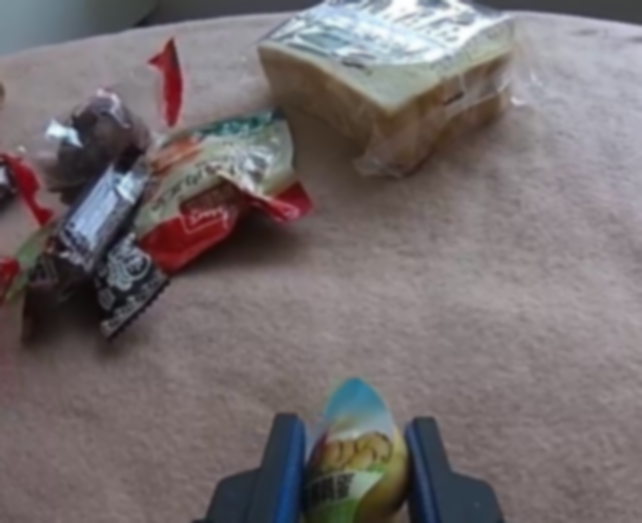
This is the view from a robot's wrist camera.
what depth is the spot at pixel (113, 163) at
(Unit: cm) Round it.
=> 20 cm
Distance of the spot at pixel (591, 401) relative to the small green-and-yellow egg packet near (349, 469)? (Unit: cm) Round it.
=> 7 cm
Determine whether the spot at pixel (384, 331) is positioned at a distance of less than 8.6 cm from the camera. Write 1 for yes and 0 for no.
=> 0
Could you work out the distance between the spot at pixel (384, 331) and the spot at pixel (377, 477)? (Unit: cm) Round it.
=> 6 cm
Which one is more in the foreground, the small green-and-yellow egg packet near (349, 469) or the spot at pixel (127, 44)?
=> the small green-and-yellow egg packet near (349, 469)
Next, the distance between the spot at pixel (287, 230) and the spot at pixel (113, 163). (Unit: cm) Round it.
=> 8 cm
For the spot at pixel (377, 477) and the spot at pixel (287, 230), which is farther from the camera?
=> the spot at pixel (287, 230)
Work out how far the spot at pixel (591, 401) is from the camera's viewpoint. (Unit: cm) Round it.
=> 13 cm
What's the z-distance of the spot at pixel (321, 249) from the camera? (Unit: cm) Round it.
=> 19 cm
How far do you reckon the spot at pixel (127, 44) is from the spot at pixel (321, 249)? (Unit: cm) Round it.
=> 27 cm
